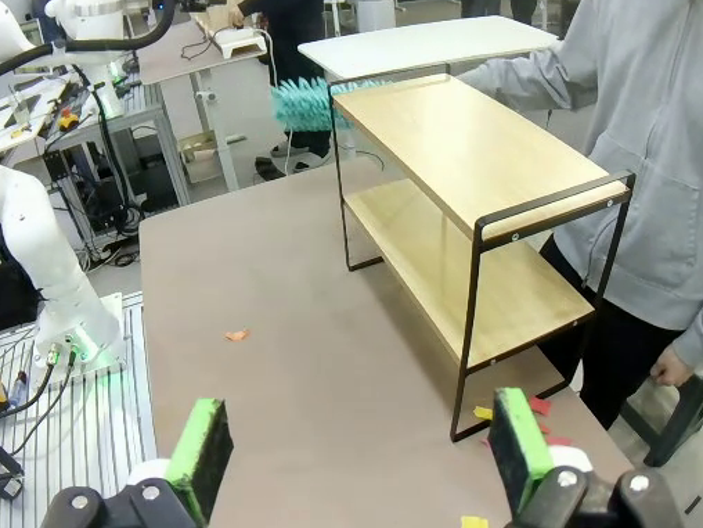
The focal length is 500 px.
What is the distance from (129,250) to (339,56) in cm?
148.1

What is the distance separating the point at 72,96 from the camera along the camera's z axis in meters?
2.364

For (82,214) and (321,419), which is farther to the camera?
(82,214)

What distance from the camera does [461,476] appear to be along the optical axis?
60.7 cm

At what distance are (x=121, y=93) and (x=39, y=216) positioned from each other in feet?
6.398

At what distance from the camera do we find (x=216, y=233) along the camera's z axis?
1064 millimetres

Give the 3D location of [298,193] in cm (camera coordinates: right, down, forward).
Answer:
(-12.4, -16.5, 115.8)

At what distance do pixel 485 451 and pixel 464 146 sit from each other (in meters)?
0.398

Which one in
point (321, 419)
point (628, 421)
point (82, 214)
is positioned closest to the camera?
point (321, 419)

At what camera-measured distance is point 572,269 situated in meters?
0.918

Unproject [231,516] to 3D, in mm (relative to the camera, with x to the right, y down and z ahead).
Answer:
(-155, 334, 590)

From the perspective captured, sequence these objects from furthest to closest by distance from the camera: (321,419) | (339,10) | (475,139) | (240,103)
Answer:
(339,10), (240,103), (321,419), (475,139)

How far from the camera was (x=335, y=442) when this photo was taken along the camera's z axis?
0.667 metres

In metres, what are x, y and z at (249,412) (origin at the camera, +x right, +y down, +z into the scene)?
(-0.151, 0.222, 0.715)

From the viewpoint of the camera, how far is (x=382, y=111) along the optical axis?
65.7cm

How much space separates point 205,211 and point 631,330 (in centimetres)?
93.7

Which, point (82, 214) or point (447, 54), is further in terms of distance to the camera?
point (82, 214)

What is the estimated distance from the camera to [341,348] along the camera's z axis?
79.6 centimetres

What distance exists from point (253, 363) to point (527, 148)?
0.524 metres

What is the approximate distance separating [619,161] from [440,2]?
6862mm

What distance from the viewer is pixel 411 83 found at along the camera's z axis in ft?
2.427

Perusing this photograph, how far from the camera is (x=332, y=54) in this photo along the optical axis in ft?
6.726

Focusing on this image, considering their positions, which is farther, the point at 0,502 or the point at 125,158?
the point at 125,158
